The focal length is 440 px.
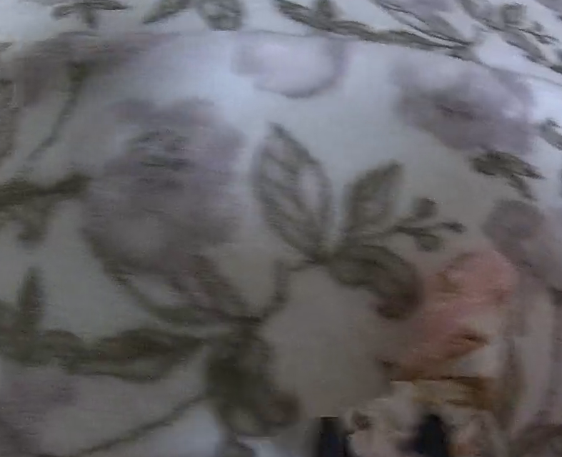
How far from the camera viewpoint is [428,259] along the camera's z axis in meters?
0.151

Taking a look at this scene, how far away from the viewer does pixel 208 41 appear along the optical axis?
0.158m

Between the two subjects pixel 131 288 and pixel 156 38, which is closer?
pixel 131 288

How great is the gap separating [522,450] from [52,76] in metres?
0.234

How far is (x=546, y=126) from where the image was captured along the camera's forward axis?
0.190m

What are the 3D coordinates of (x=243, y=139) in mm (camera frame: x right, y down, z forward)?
(-14, -33, 159)

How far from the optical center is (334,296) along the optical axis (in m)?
0.141

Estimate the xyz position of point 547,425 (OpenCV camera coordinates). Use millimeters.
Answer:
(100, 73, 131)

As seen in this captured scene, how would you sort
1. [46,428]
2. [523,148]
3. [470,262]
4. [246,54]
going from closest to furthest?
[46,428] → [470,262] → [246,54] → [523,148]

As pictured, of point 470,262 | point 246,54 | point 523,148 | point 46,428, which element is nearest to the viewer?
point 46,428

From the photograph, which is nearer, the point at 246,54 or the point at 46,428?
the point at 46,428

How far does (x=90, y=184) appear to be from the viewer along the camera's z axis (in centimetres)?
14.5

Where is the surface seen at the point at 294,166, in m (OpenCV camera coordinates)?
(0.004, -0.022, 0.158)

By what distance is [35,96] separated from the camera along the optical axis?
6.11 inches

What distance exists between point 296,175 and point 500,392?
108mm

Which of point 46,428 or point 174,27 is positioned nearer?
point 46,428

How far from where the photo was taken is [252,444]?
0.120 metres

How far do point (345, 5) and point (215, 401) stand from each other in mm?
186

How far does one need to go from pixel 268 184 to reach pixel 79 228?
67mm

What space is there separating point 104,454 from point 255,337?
61 mm

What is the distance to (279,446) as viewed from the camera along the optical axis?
12.0cm

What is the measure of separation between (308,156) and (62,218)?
90mm

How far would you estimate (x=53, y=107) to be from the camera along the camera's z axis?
155mm
